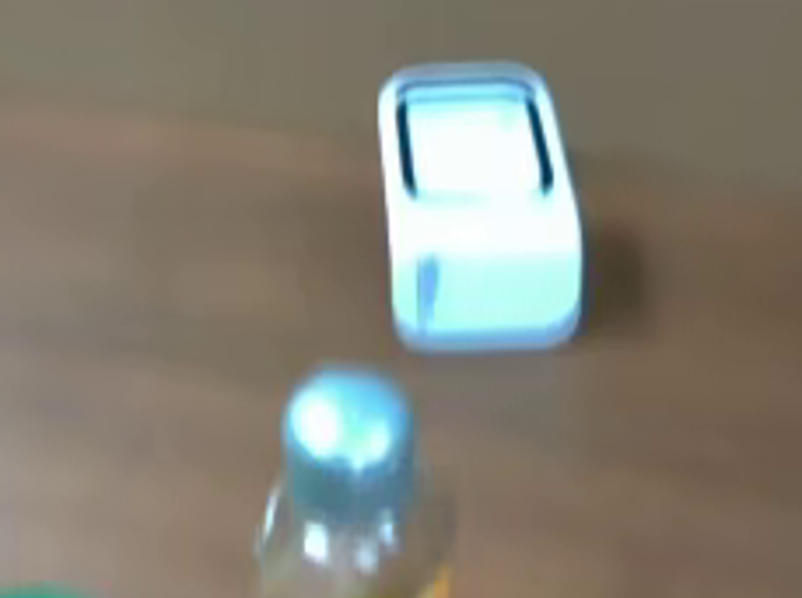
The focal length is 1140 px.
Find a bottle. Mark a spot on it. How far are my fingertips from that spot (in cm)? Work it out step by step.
Where the fingertips would meet: pixel (309, 560), depth ≈ 9.5 cm
Bottle: pixel (358, 529), depth ≈ 26.2 cm
Ahead = object depth − fingertip depth = 26.2 − 9.5 = 16.7 cm
Right of the fingertips ≈ 1.1 cm
Down from the fingertips ≈ 5.4 cm
Distance = √(ahead² + right² + down²) = √(16.7² + 1.1² + 5.4²) = 17.6 cm
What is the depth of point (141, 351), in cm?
54.6
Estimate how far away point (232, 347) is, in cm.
54.5
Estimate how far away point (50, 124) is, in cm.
76.6
